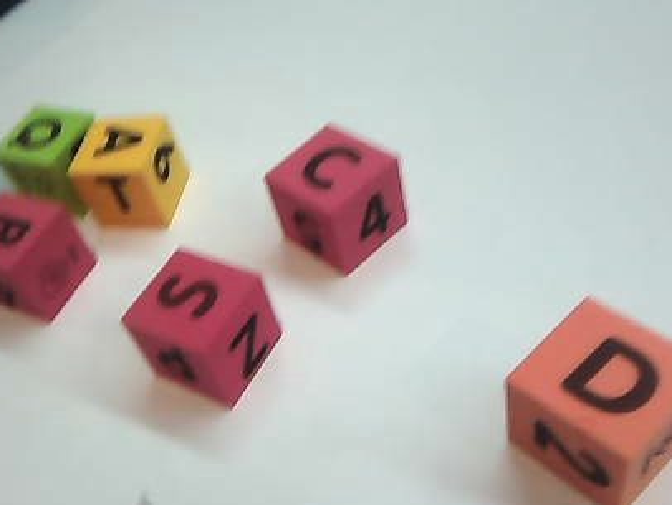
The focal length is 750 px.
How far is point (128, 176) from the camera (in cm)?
43.7
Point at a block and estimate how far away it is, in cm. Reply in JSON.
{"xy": [606, 398], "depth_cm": 27.0}
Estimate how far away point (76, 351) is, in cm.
42.0
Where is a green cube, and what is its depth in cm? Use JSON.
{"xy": [35, 153], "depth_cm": 46.9}
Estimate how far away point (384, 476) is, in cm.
32.5
